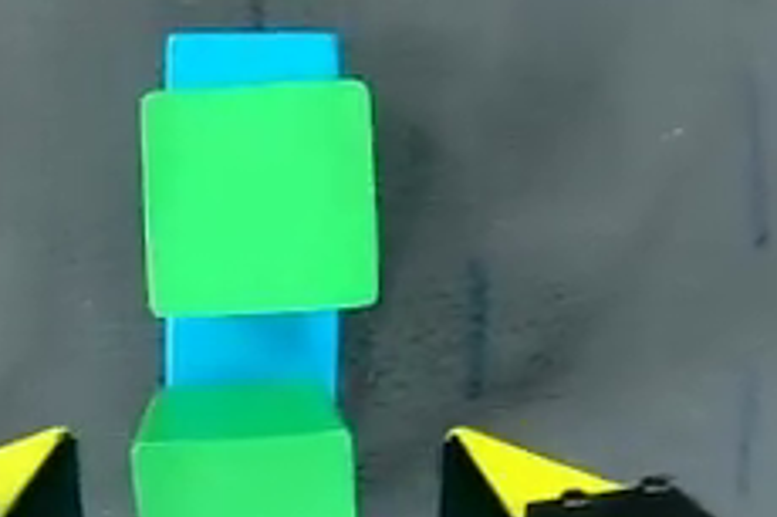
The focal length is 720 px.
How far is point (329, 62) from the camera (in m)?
0.121
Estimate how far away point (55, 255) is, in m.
0.146
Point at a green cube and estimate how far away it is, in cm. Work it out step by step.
Position in the image: (258, 174)
Edge pixels: (147, 204), (373, 194)
Size in the image = √((373 − 147)² + (204 − 194)²) = 226 px
Real size ≈ 2.9 cm
Distance = focal length × real size ÷ size in the image = 720 × 2.9 ÷ 226 = 9.2 cm
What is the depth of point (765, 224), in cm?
15.6
